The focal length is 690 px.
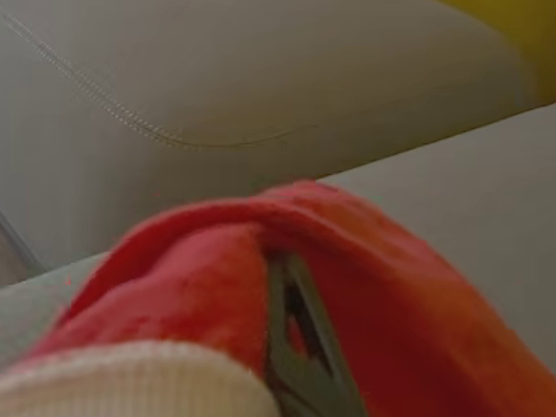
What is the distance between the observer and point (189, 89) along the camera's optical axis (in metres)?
0.549

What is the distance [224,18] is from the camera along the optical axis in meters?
0.644

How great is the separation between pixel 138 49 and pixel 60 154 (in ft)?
0.380

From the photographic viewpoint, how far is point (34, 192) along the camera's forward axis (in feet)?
2.137

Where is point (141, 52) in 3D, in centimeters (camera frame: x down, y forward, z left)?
(-13.8, 59.1, 12.0)

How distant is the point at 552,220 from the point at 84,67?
0.390m

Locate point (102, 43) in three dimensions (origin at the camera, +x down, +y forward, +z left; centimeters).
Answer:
(-14.9, 60.4, 15.8)

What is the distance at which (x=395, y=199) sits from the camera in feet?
1.388

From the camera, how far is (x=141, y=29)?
0.622m

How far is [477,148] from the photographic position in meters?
0.493

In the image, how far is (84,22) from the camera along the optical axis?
2.078ft

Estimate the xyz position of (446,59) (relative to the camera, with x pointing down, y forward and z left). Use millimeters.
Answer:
(-146, 668, -164)

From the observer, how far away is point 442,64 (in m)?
0.659

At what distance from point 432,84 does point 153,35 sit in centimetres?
26.3

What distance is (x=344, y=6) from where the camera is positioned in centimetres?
70.5
